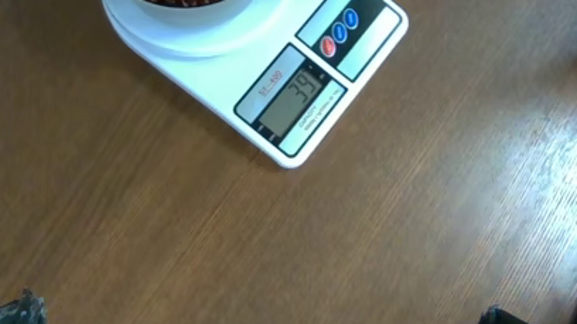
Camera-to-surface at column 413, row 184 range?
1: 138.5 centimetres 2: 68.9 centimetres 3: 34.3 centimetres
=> 3
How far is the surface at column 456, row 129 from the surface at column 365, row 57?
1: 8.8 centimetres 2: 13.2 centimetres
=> 1
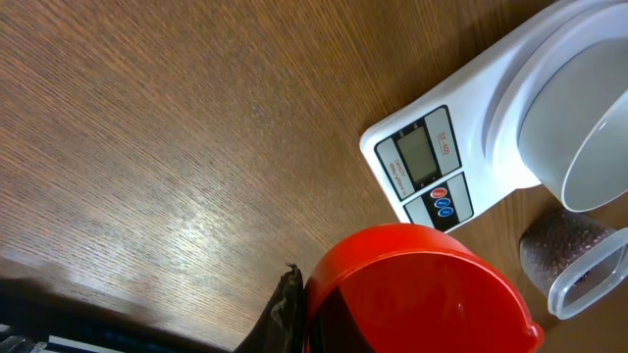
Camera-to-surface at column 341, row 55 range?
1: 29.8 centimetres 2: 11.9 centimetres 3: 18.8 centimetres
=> 3
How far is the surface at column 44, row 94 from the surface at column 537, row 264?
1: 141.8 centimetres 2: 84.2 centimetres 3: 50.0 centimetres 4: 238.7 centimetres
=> 3
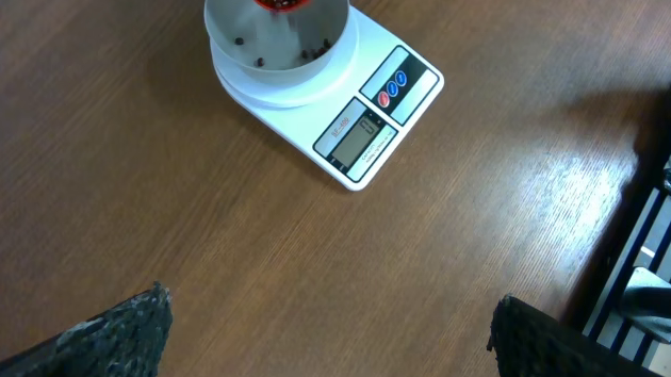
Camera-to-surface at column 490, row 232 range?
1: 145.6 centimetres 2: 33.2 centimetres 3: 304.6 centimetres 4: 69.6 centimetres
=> 2
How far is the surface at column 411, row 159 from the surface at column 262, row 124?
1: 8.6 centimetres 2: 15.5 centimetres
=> 2
